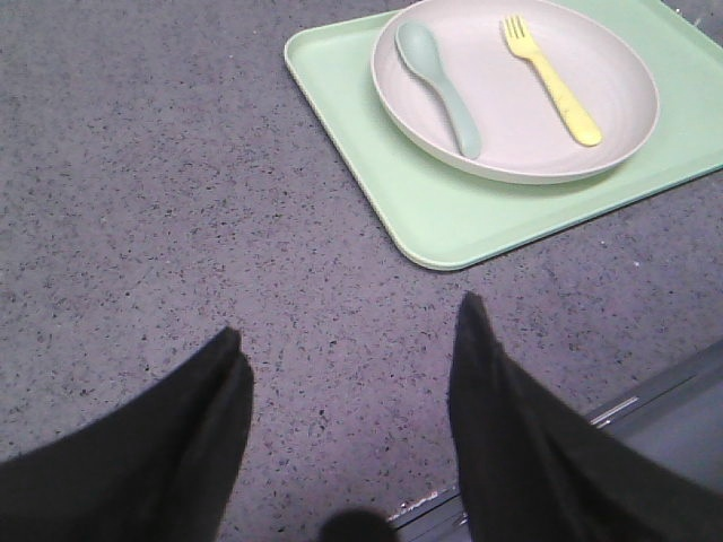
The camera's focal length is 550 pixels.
Operator: Where in the image can you see the large round cream plate?
Robot: (514, 95)
Operator: Point to a pale yellow plastic fork, then give the depth in metres.
Robot: (552, 79), 0.466 m
Operator: distance from the point at (526, 227) to the point at (156, 323) (metres)?
Robot: 0.247
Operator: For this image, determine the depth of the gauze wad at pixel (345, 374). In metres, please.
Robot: Not found
Operator: What is the distance between the camera and the point at (380, 401) (metres)?
Robot: 0.304
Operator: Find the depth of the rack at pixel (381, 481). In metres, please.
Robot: Not visible
